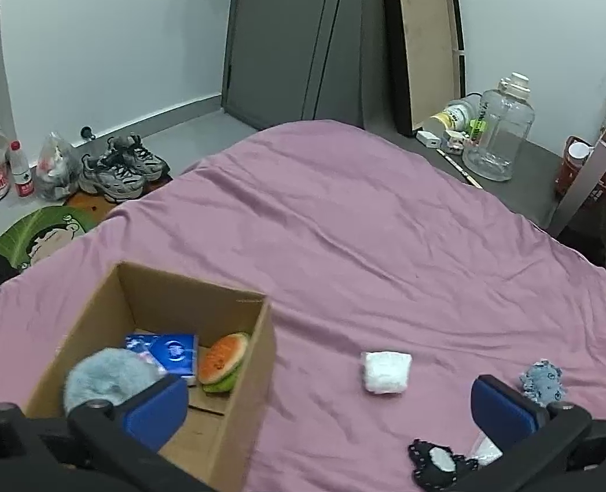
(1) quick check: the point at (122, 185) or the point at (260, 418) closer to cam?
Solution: Closer: the point at (260, 418)
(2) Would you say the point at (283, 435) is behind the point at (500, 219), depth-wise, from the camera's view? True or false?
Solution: false
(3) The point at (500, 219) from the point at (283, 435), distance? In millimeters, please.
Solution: I get 486 mm.
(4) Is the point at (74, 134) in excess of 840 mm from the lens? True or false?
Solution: true
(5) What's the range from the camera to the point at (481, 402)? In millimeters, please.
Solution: 118 mm, roughly.
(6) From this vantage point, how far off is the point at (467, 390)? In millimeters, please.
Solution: Close to 400 mm.
